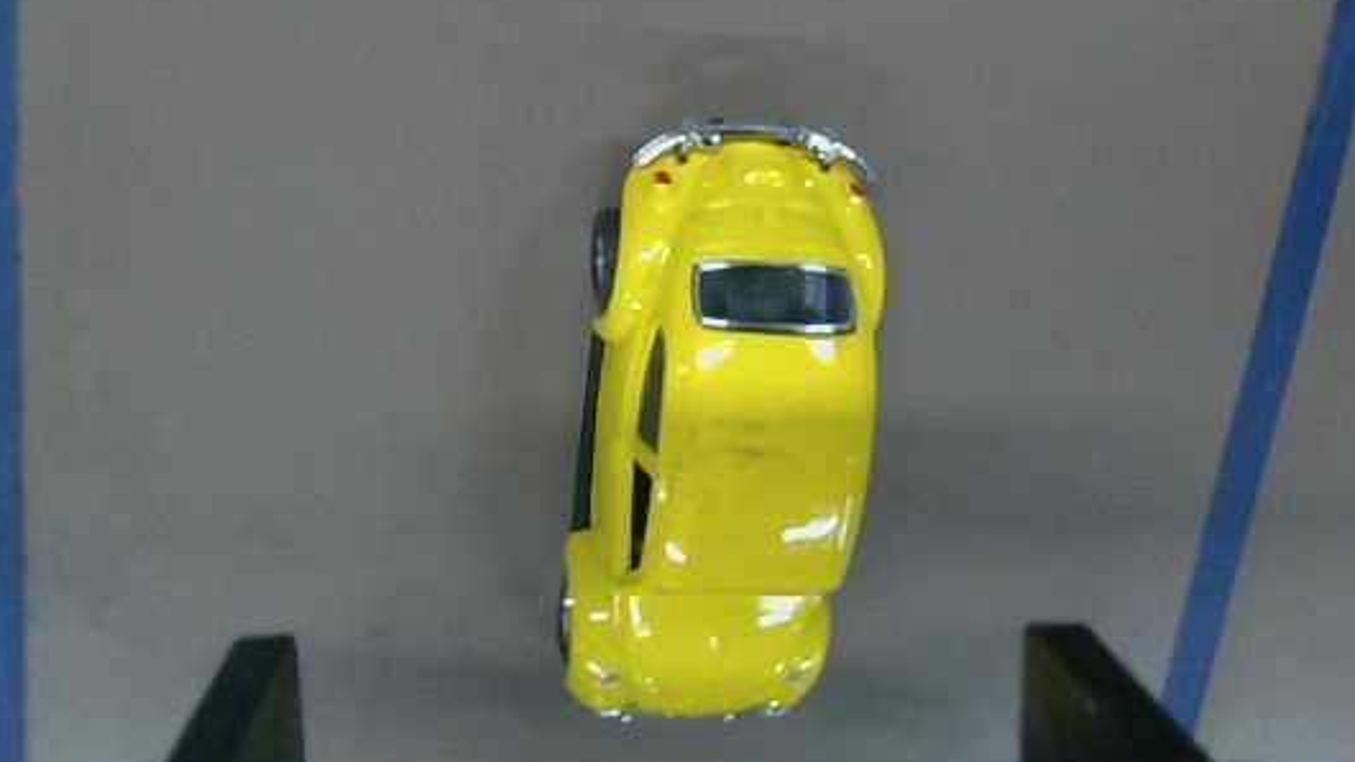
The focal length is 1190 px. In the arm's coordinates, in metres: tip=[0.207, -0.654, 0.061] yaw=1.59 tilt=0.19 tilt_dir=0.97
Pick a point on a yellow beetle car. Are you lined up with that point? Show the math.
Yellow beetle car: at (740, 259)
Spot straight below the gripper: (593, 505)
Error right in the picture ≈ 0.022 m
Error up in the picture ≈ 0.045 m
Picture right, in the arm's axes = (cos(yaw), sin(yaw)) = (cos(1.59), sin(1.59)) = (-0.019, 1.000)
Picture up, in the arm's axes = (-sin(yaw), cos(yaw)) = (-1.000, -0.019)
Move = error right × picture right + error up × picture up = 0.022 × (-0.019, 1.000) + 0.045 × (-1.000, -0.019) = (-0.045, 0.021) m
New position = tip + move = (0.207, -0.654) + (-0.045, 0.021) = (0.162, -0.633) m
Distance to move = √((-0.045)² + 0.021²) = 0.050 m
Lined up (within 0.02 m)? 0.050 ≥ 0.02, so no
